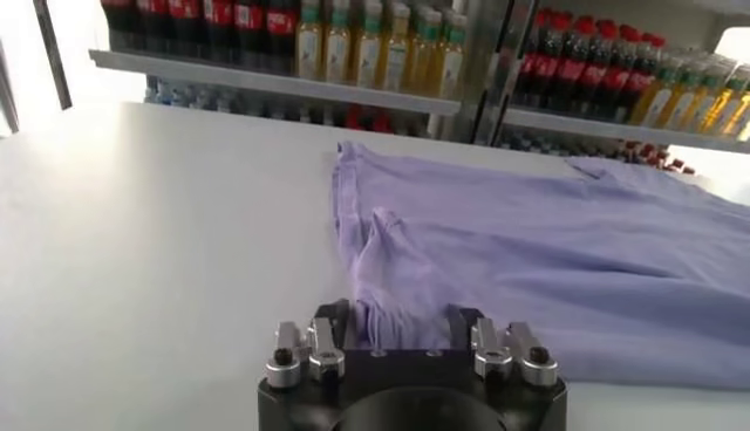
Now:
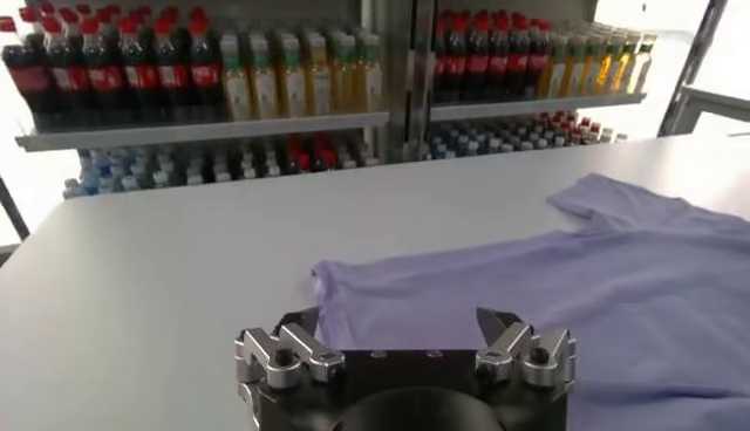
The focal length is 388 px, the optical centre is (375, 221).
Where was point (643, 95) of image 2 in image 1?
out of view
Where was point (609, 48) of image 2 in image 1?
[731, 83]
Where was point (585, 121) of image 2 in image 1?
[677, 162]
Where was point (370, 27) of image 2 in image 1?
[461, 9]
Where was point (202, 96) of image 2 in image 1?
[272, 45]
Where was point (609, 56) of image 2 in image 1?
[728, 92]
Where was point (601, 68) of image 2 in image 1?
[714, 104]
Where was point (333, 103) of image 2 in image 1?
[404, 81]
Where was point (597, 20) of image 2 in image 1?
[718, 53]
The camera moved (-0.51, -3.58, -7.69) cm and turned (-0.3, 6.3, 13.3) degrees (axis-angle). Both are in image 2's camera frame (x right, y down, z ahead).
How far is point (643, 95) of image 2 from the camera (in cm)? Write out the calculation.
In image 1: out of view, so can't triangulate
Depth by eye ≈ 137.2 cm
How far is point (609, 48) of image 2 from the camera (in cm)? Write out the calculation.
In image 1: (731, 83)
Lens distortion: small
With the camera's turn undone = (731, 83) rotated by (0.3, -6.3, -13.3) degrees = (624, 25)
Parallax in y = 25 - 48 = -23 px
Pixels from centre = 25 - 221 = -196 px
Depth = (focal length × move down - pixels from centre × move ahead) / parallax = (388 × (-3.58) - (-196) × (-7.69)) / (-23) = (-1389.04 - 1507.24) / (-23) = -2896.28 / (-23) = 125.9 cm
